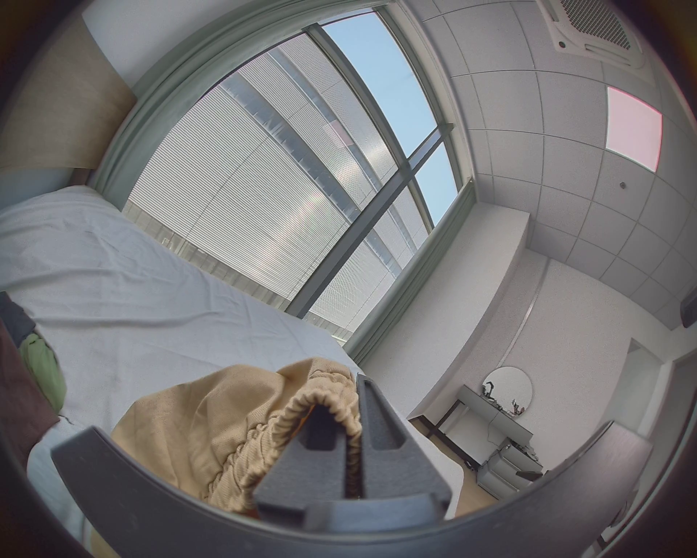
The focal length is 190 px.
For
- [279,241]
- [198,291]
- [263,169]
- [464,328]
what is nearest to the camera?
[198,291]

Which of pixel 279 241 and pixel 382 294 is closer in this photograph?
pixel 279 241

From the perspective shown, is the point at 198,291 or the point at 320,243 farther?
the point at 320,243

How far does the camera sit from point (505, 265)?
1727 mm

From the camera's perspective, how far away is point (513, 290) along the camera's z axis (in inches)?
82.33

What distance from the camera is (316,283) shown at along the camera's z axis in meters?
1.476

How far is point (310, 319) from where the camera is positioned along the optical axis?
5.276ft

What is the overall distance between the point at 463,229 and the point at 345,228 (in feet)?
5.616

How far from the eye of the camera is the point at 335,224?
4.878 ft

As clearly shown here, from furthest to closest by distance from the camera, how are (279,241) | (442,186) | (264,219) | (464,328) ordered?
(442,186) > (464,328) > (279,241) > (264,219)

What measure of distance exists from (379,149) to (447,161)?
116.6 cm

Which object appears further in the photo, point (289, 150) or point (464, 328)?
point (464, 328)

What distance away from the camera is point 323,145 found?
3.769ft

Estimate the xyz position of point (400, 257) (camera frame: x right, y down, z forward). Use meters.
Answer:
(0.572, -0.241, 2.013)

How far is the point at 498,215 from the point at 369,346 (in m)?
2.375

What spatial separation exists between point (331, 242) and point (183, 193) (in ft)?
3.614

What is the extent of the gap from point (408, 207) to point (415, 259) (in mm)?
551

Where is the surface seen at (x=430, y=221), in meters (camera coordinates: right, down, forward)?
(0.970, -0.682, 2.058)

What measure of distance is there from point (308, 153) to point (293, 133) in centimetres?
16.5

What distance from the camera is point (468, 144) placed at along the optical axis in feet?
5.328

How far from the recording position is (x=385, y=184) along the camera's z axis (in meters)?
1.602

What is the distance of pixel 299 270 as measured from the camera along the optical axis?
1.454 m

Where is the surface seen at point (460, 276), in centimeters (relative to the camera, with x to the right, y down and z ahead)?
(130.1, -4.0, 197.2)
